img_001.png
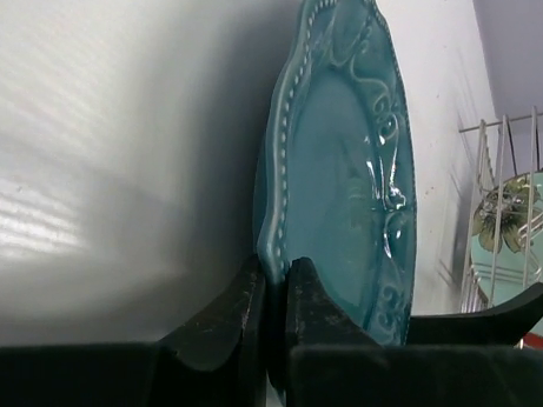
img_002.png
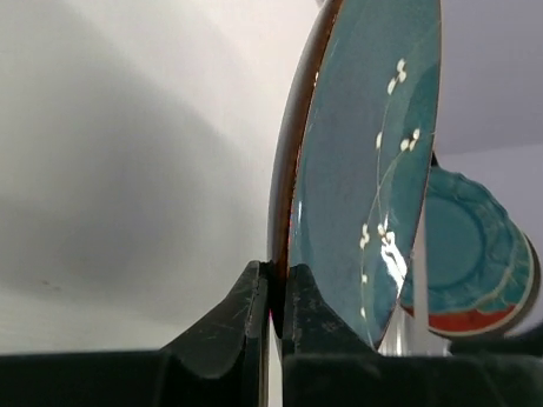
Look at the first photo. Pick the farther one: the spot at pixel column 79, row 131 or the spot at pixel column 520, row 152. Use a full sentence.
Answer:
Of the spot at pixel column 79, row 131 and the spot at pixel column 520, row 152, the more remote from the camera is the spot at pixel column 520, row 152.
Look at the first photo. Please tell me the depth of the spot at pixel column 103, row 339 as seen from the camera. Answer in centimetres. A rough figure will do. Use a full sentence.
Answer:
The camera is separated from the spot at pixel column 103, row 339 by 12 cm.
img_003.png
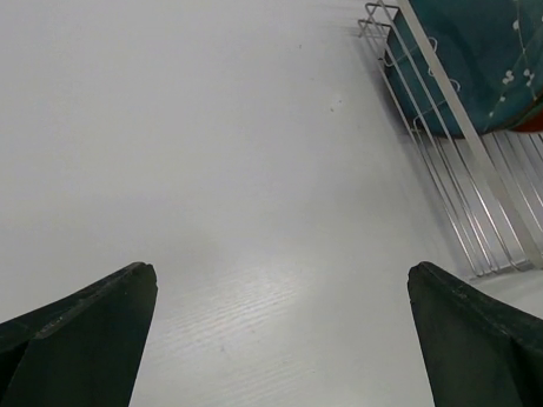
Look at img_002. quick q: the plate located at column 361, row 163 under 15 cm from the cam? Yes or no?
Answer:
no
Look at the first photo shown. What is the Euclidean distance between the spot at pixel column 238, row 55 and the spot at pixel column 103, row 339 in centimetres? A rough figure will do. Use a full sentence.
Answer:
The distance from the spot at pixel column 238, row 55 to the spot at pixel column 103, row 339 is 10 cm.
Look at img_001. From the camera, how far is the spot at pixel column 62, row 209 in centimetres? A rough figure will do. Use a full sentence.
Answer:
Measured from the camera, the spot at pixel column 62, row 209 is 11 cm away.
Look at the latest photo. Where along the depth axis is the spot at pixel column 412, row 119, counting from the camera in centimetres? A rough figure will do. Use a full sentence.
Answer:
The distance between the lens and the spot at pixel column 412, row 119 is 57 cm.
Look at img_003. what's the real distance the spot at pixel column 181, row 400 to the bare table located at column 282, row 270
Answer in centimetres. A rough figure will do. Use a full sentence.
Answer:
The spot at pixel column 181, row 400 and the bare table located at column 282, row 270 sit about 14 cm from each other.
